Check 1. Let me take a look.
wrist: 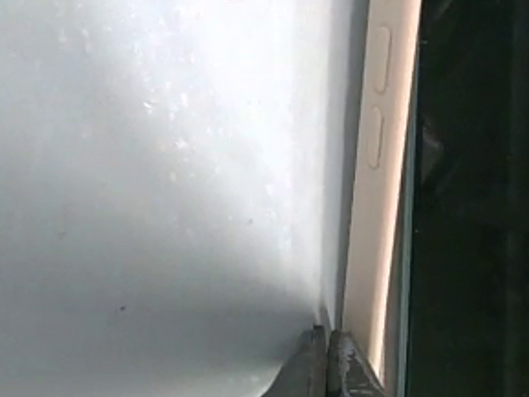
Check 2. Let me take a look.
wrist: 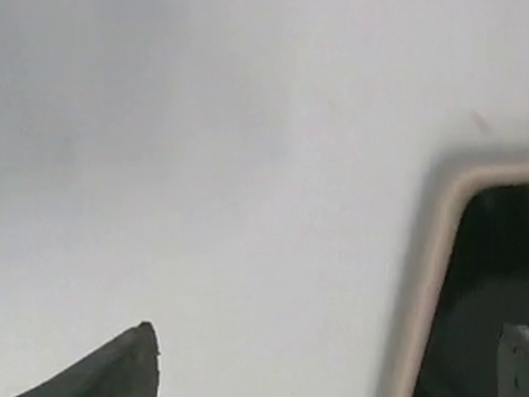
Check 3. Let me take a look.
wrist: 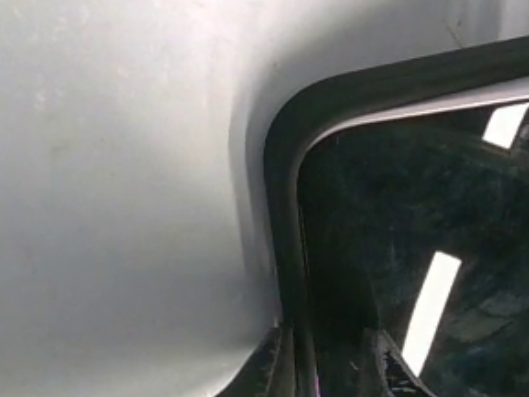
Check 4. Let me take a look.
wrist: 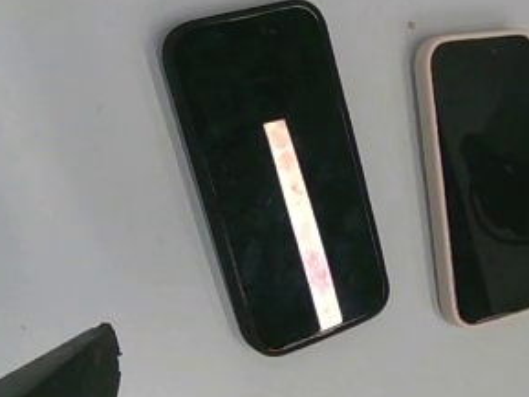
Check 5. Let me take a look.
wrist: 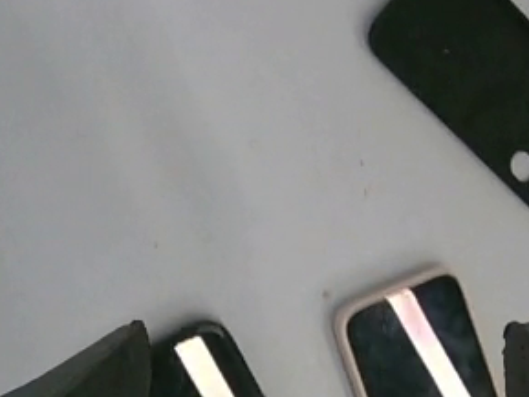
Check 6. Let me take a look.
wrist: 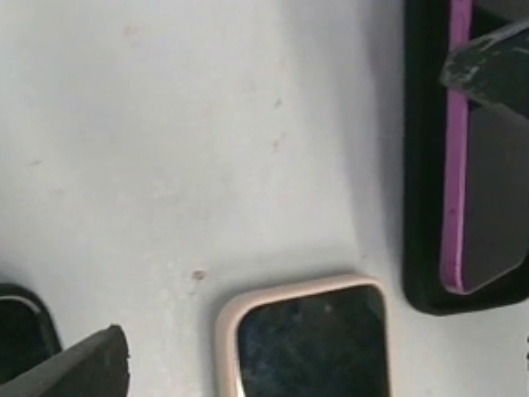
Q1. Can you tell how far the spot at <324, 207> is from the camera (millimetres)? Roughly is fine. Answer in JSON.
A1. {"estimate_mm": 285}

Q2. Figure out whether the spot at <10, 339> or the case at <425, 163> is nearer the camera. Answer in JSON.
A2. {"estimate": "spot at <10, 339>"}

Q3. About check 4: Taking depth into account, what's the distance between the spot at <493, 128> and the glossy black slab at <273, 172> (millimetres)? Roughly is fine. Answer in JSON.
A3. {"estimate_mm": 125}

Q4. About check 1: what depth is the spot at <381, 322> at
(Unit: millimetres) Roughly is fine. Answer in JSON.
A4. {"estimate_mm": 146}

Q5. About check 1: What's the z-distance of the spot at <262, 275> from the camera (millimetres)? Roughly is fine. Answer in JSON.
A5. {"estimate_mm": 136}

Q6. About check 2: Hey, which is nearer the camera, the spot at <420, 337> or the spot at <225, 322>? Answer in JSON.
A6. {"estimate": "spot at <225, 322>"}

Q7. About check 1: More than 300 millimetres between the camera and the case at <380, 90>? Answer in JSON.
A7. {"estimate": false}

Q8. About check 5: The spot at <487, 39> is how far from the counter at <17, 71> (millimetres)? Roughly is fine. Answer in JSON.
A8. {"estimate_mm": 240}

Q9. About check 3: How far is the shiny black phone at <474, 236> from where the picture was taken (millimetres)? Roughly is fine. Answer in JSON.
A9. {"estimate_mm": 137}

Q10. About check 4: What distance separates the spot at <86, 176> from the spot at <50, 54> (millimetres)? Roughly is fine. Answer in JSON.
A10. {"estimate_mm": 49}

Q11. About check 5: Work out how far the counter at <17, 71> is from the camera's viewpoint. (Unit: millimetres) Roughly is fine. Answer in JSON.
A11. {"estimate_mm": 340}

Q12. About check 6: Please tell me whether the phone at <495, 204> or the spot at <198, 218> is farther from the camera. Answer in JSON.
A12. {"estimate": "phone at <495, 204>"}

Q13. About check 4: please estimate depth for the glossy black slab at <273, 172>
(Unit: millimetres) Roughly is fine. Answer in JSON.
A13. {"estimate_mm": 319}

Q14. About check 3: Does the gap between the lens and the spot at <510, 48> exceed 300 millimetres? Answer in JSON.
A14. {"estimate": false}

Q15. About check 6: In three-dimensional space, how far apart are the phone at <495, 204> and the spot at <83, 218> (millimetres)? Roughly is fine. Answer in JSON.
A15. {"estimate_mm": 168}

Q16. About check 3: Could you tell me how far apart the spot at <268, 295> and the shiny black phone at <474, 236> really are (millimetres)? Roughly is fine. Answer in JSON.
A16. {"estimate_mm": 43}

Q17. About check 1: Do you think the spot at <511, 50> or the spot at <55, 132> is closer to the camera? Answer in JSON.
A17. {"estimate": "spot at <55, 132>"}

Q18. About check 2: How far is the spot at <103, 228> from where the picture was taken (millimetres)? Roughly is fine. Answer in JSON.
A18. {"estimate_mm": 195}

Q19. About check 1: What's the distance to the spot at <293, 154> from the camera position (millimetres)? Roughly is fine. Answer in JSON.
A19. {"estimate_mm": 130}

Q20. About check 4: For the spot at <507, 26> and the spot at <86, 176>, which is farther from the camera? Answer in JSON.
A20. {"estimate": "spot at <507, 26>"}

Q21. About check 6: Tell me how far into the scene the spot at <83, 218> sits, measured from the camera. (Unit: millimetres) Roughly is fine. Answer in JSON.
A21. {"estimate_mm": 240}

